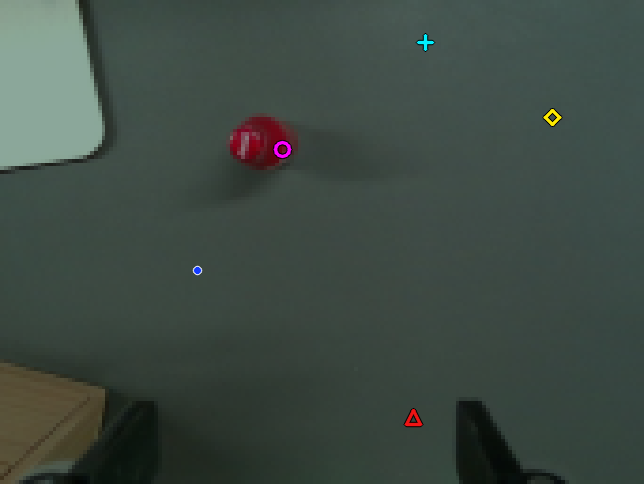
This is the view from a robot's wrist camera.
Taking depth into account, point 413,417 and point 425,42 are 18.2 inches apart.
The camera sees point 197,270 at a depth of 24.7 inches.
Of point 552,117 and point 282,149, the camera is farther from point 552,117.
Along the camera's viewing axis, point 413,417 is 25.9 inches out.
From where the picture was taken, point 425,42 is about 22.7 inches away.
